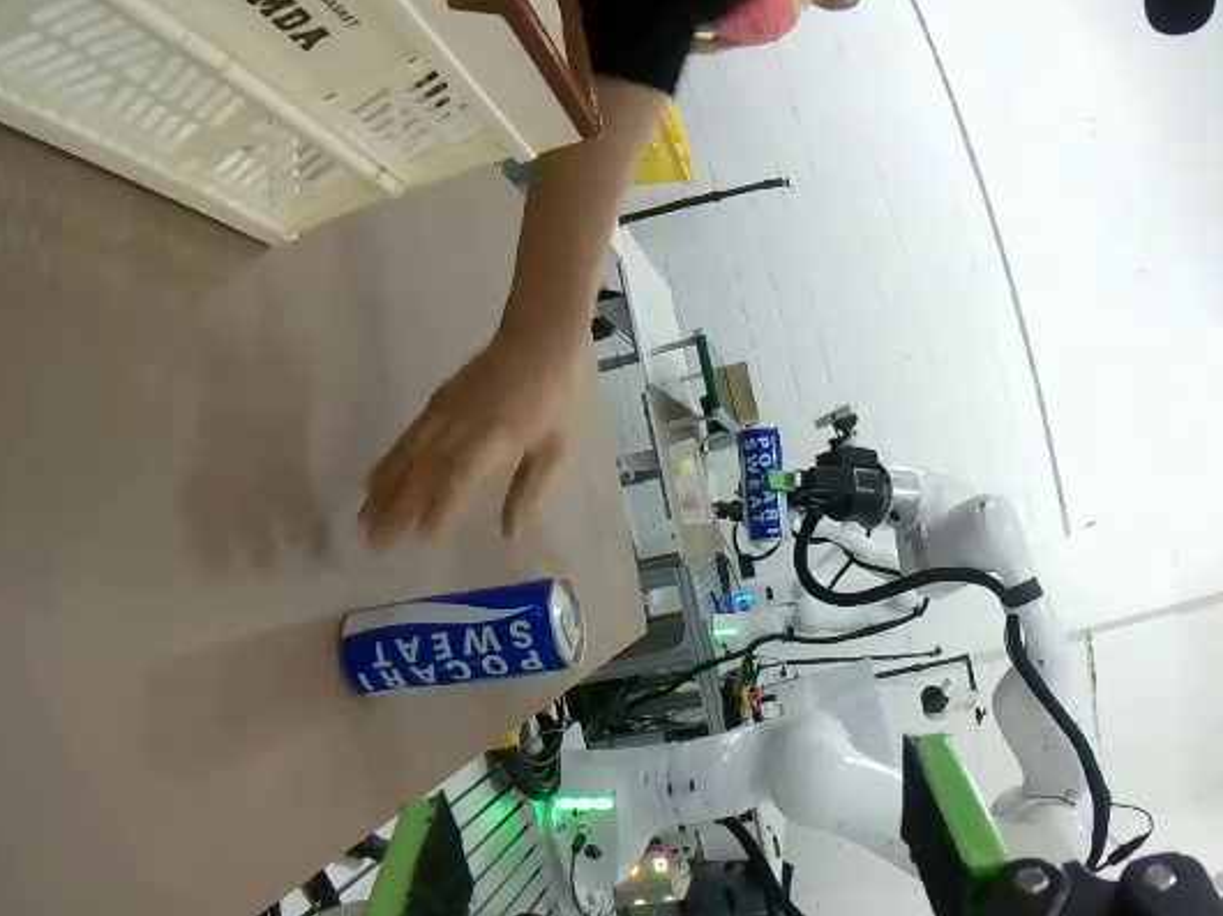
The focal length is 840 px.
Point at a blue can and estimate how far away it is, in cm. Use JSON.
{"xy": [522, 628], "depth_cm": 42.8}
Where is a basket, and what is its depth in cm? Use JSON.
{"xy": [280, 95], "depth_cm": 29.9}
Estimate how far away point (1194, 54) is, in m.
3.452
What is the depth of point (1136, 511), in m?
3.874
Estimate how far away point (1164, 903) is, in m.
0.096
